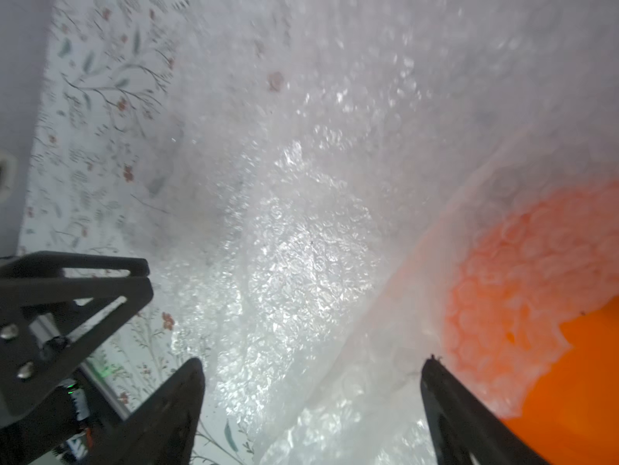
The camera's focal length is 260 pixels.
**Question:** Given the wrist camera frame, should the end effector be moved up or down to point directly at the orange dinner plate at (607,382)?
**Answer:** Down.

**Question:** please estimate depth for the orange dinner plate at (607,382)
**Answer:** 139 mm.

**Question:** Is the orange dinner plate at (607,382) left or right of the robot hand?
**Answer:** Right.

